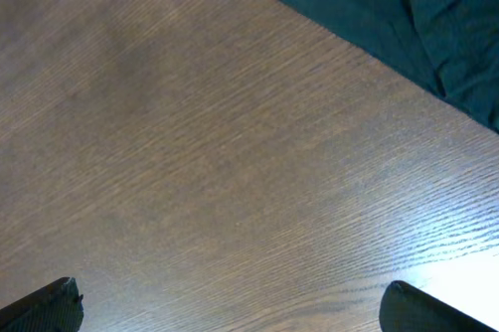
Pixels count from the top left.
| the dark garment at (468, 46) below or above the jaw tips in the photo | Above. |
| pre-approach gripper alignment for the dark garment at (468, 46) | Right: 16.6 cm, then up: 6.2 cm. |
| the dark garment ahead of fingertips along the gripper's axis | 17.1 cm. |
